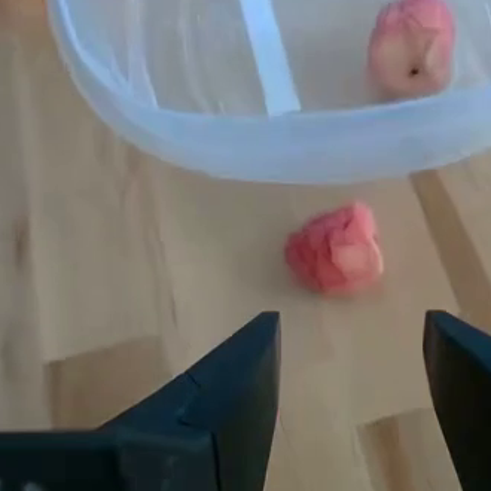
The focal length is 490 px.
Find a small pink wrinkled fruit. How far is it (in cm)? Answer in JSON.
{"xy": [414, 31], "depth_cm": 15.8}
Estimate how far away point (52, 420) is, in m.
0.15
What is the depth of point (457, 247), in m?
0.17
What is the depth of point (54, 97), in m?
0.18
